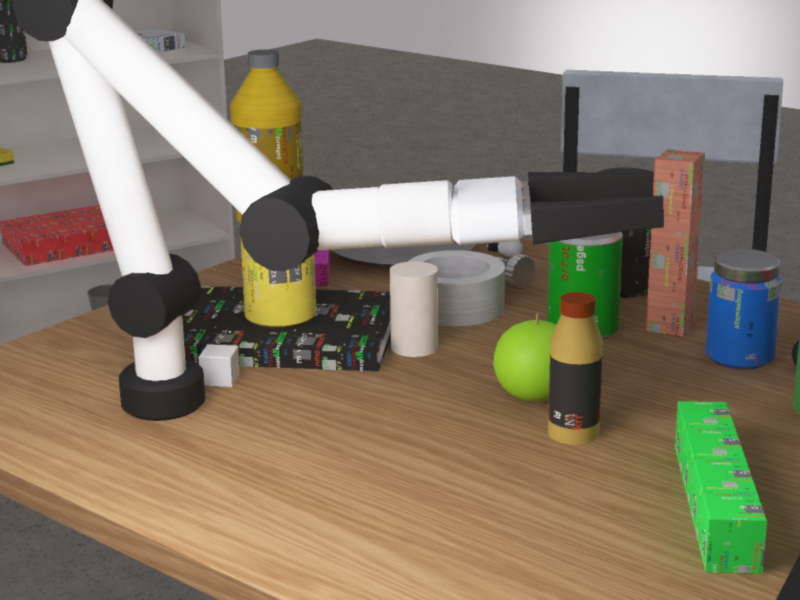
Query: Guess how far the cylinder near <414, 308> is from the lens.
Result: 1.44 m
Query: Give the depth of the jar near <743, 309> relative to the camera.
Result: 1.39 m
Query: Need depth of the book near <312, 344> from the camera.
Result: 1.43 m
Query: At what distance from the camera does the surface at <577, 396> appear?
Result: 1.25 m
